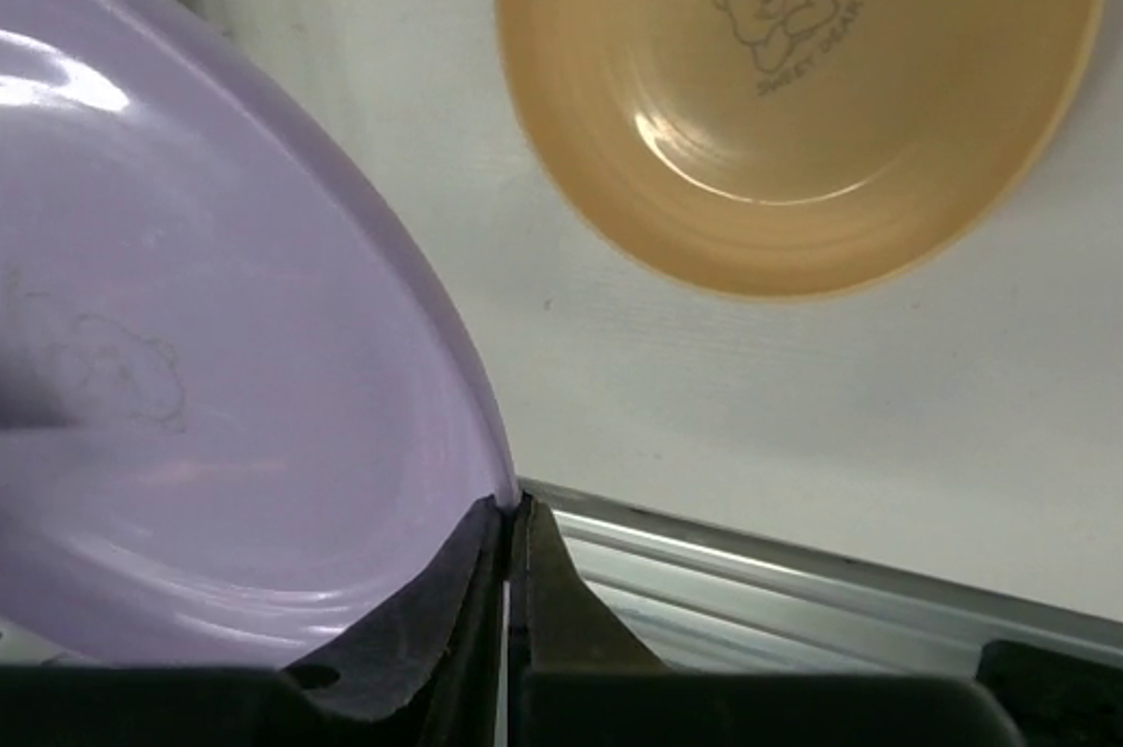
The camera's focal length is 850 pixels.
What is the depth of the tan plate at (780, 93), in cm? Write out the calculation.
Real size ≈ 19.0 cm
Opposite edges: (515, 97), (1070, 97)
Size in the image = 1070 - 515 = 555 px
Distance = focal length × real size / size in the image = 850 × 19.0 / 555 = 29.1 cm
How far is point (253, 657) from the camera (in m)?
0.229
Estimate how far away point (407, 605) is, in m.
0.094
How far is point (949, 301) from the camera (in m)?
0.316
